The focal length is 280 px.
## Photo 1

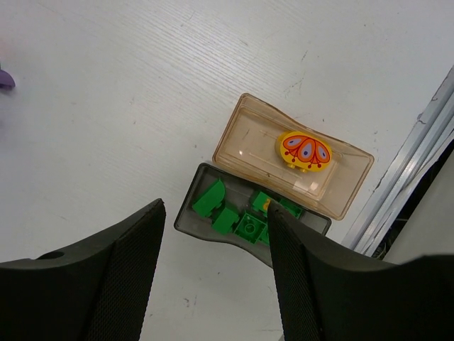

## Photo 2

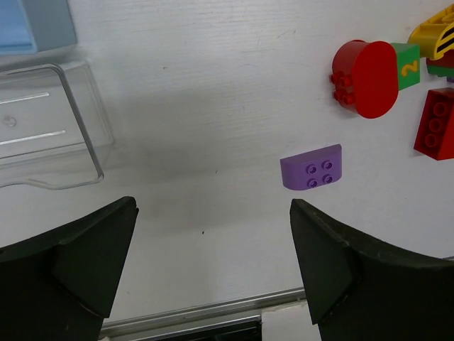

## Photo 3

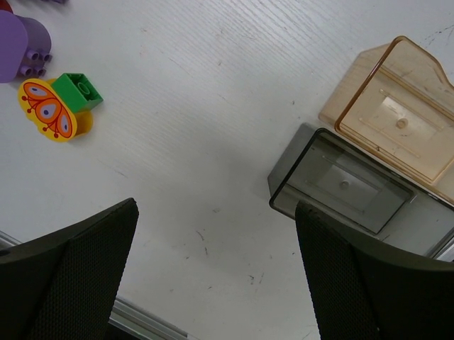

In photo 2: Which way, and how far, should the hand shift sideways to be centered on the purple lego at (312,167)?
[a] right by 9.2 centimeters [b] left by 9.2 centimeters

a

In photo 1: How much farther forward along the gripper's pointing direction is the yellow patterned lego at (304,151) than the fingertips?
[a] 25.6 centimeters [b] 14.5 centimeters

b

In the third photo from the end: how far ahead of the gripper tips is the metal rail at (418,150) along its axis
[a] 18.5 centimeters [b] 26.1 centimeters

a

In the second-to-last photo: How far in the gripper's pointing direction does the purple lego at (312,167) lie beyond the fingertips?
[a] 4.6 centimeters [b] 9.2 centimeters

b

